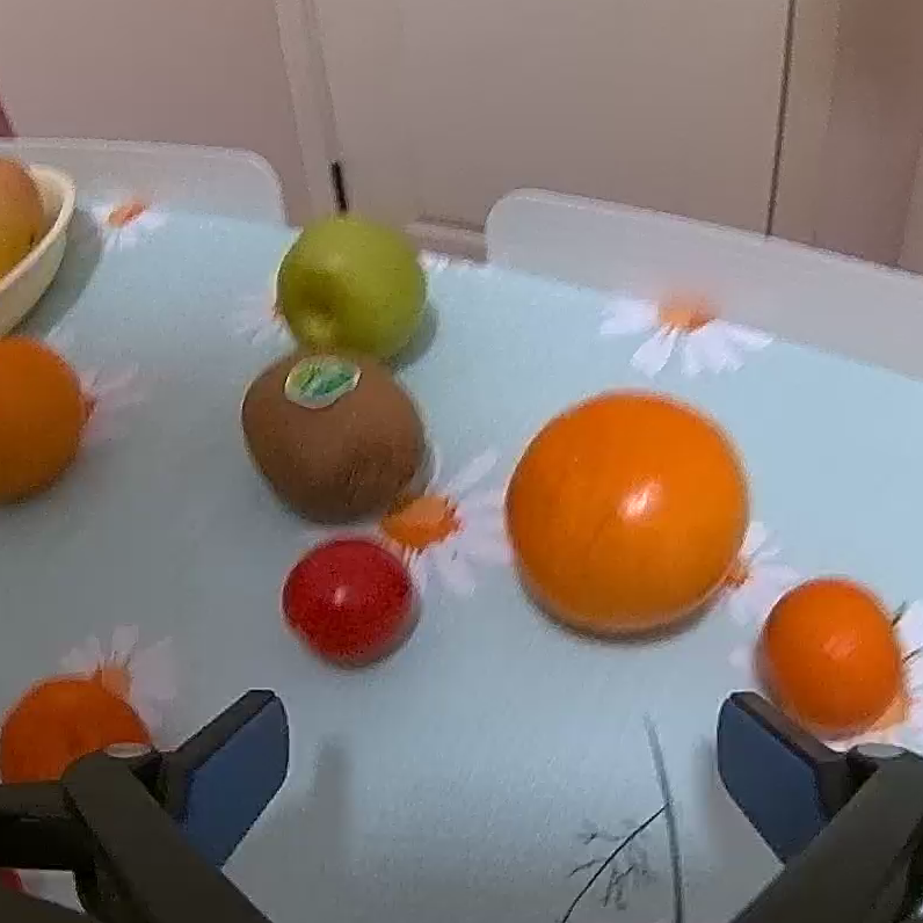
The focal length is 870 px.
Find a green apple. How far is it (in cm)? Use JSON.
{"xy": [353, 288], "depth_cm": 27.2}
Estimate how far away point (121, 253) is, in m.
0.380
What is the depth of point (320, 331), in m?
0.284
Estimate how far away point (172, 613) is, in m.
0.233
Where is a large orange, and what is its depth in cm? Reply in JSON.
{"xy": [630, 496], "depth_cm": 19.3}
